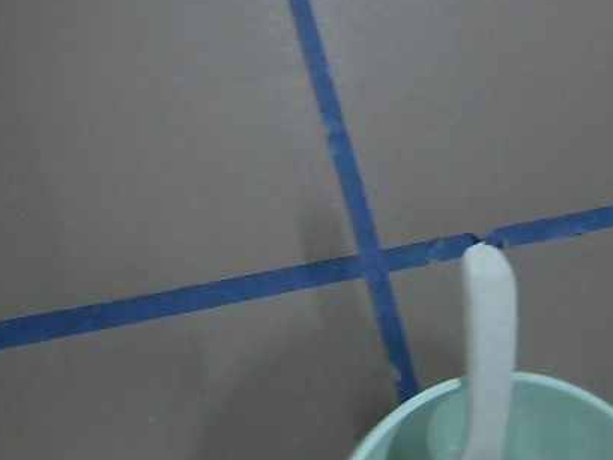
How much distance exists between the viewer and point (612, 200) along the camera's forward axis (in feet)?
1.051

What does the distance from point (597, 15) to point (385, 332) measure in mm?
197

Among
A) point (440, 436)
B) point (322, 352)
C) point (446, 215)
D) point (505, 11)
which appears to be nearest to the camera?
point (440, 436)

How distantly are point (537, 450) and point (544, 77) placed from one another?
0.170 m

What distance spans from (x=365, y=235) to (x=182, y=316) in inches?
3.19

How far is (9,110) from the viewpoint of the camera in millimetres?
272

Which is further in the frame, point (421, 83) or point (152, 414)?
point (421, 83)

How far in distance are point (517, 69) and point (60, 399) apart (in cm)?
24.2

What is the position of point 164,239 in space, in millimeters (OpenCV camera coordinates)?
(-55, 4, 273)

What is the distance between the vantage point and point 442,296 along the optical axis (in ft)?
0.958

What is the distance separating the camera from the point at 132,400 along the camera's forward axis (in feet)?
0.847

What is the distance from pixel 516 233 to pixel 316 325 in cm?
9.9

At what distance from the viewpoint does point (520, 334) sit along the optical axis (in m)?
0.296

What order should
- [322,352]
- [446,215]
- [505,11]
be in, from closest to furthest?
1. [322,352]
2. [446,215]
3. [505,11]

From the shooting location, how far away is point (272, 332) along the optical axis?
274 mm

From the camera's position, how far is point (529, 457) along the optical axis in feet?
0.849

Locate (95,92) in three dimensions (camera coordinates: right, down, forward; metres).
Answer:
(-0.085, -0.055, 0.280)

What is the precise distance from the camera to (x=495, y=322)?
0.728 ft

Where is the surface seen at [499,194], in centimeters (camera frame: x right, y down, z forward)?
(8.6, -1.6, 30.8)

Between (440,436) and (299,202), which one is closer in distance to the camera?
(440,436)

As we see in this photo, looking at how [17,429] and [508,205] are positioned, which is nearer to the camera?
[17,429]

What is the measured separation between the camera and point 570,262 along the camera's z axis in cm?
30.9

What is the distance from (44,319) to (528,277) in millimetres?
196
